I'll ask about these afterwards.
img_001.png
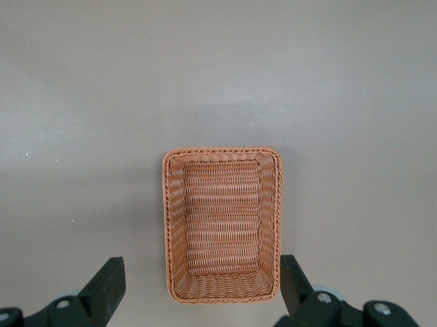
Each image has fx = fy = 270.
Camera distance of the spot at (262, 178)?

~0.584 m

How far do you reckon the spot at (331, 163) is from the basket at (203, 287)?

~0.400 m

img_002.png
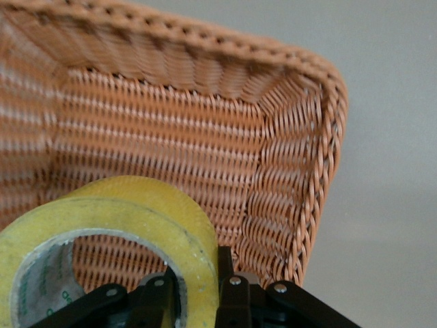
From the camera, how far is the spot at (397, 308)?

~0.270 m

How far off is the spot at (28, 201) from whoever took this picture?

~0.205 m

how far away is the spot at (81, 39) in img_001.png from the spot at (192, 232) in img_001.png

~0.485 m

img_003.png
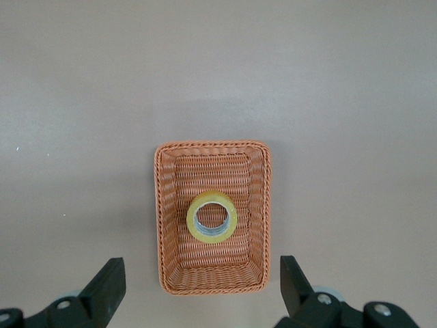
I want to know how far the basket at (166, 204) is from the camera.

~0.578 m

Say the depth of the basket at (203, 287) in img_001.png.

~0.592 m

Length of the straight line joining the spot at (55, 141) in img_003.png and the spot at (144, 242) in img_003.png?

~0.310 m

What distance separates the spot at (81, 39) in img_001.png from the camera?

~0.560 m

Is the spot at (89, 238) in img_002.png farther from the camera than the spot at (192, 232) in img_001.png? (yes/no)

No

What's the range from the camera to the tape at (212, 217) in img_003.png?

~0.626 m

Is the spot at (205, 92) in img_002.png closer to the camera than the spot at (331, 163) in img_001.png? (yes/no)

Yes

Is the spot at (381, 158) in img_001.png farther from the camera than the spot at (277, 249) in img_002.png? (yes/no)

Yes

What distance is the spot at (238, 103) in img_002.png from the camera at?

~0.225 m

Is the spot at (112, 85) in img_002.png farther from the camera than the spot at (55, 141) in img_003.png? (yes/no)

No

